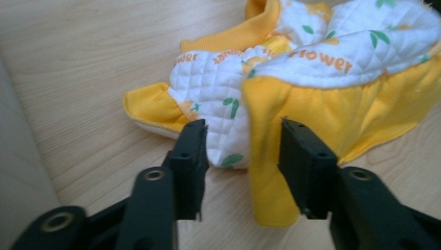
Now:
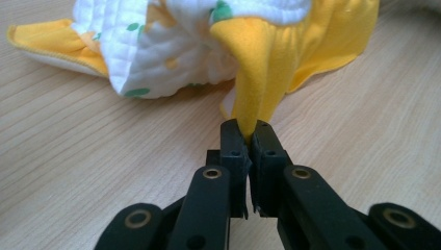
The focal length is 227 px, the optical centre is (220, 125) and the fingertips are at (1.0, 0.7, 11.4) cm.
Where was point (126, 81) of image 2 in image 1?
[221, 153]
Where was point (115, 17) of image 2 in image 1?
[212, 90]
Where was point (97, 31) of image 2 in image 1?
[194, 102]
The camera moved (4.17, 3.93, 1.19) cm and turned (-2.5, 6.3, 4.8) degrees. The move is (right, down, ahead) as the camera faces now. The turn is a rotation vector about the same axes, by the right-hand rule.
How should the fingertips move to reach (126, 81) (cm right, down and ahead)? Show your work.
Match in image 1: (221, 153)
Lens distortion: small
With the camera's turn undone = (221, 153) rotated by (2.5, -6.3, -4.8) degrees = (198, 144)
Disparity in x = 198 - 126 = 72 px
Pixels from centre = 198 - 220 = -22 px
Depth = (focal length * move right - pixels from centre * move ahead) / disparity = (227 * 4.17 - (-22) * 1.19) / 72 = (946.59 - (-26.18)) / 72 = 972.77 / 72 = 13.5 cm
Right of the camera = (x - centre x) * depth / focal length = (126 - 220) * 13.5 / 227 = -5.6 cm
Down from the camera = (y - centre y) * depth / focal length = (81 - 125) * 13.5 / 227 = -2.6 cm
Offset = (right, down, depth) - fingertips = (-5.6, -2.6, 13.5) - (1.0, 0.7, 11.4) = (-6.6, -3.3, 2.1) cm
Between the fingers? no
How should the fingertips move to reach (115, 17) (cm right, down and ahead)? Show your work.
Match in image 1: (212, 90)
Lens distortion: small
With the camera's turn undone = (212, 90) rotated by (2.5, -6.3, -4.8) degrees = (183, 81)
Disparity in x = 183 - 115 = 68 px
Pixels from centre = 183 - 220 = -37 px
Depth = (focal length * move right - pixels from centre * move ahead) / disparity = (227 * 4.17 - (-37) * 1.19) / 68 = (946.59 - (-44.03)) / 68 = 990.62 / 68 = 14.6 cm
Right of the camera = (x - centre x) * depth / focal length = (115 - 220) * 14.6 / 227 = -6.8 cm
Down from the camera = (y - centre y) * depth / focal length = (17 - 125) * 14.6 / 227 = -6.9 cm
Offset = (right, down, depth) - fingertips = (-6.8, -6.9, 14.6) - (1.0, 0.7, 11.4) = (-7.8, -7.6, 3.2) cm
Between the fingers? no
